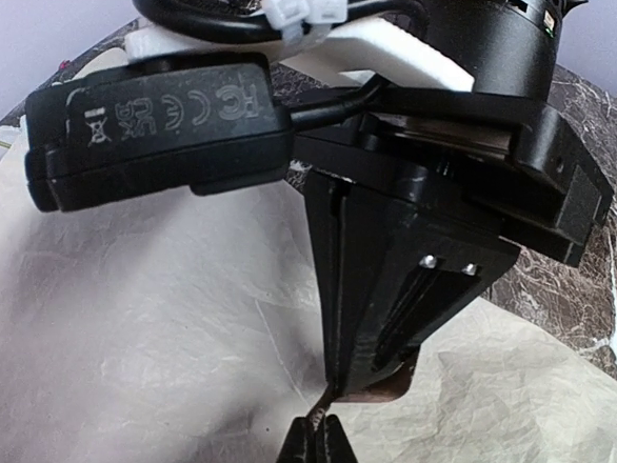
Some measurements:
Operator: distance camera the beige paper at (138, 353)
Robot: About 121 mm.
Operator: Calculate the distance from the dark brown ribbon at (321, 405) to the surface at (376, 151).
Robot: I get 96 mm.
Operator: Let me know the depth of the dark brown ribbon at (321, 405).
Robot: That's 127 mm.
